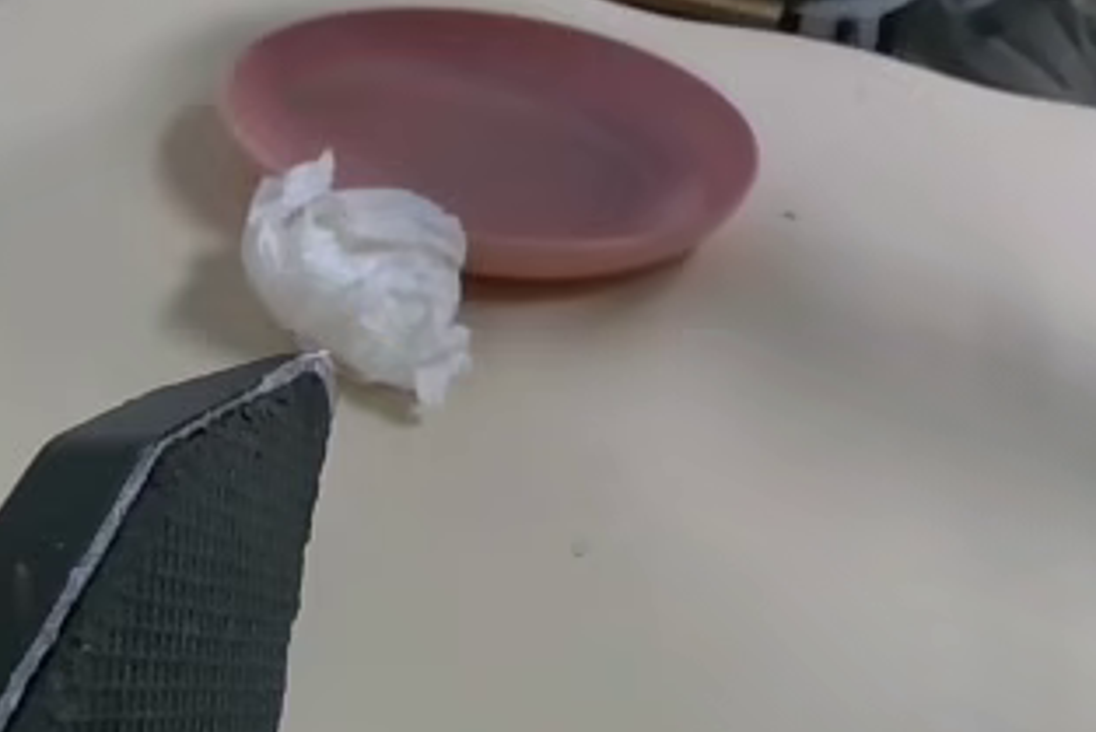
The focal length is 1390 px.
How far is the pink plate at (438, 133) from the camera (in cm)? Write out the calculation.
True size ≈ 18.0 cm
Opposite edges: (230, 92), (745, 195)
Size in the image = √((745 - 230)² + (195 - 92)²) = 525 px
Depth = focal length × true size / size in the image = 1390 × 18.0 / 525 = 47.7 cm
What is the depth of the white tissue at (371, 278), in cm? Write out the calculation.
True size ≈ 6.3 cm
Opposite edges: (246, 221), (456, 318)
Size in the image = √((456 - 246)² + (318 - 221)²) = 231 px
Depth = focal length × true size / size in the image = 1390 × 6.3 / 231 = 37.9 cm
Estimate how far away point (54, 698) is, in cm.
6.2
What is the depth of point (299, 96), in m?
0.502
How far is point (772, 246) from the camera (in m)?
0.493
